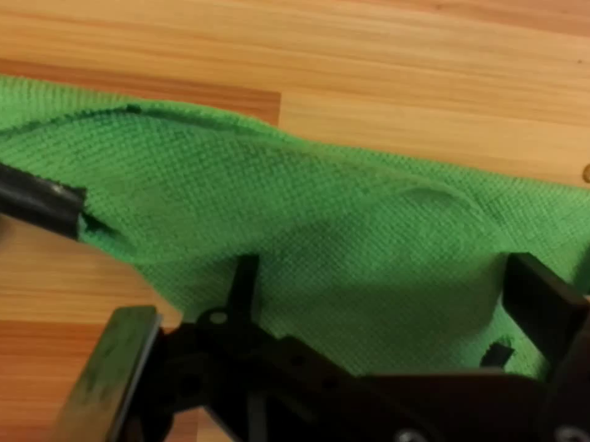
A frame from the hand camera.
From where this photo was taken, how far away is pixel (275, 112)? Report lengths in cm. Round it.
About 15 centimetres.
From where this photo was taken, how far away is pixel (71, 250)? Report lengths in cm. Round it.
About 16 centimetres.
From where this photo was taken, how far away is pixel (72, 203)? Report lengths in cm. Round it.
About 14 centimetres.
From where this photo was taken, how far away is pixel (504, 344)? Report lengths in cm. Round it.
About 17 centimetres.
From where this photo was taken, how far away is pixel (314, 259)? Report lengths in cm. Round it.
About 15 centimetres.
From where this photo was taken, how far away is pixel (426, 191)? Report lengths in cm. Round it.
About 15 centimetres.
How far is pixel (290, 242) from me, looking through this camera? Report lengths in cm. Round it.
About 15 centimetres.
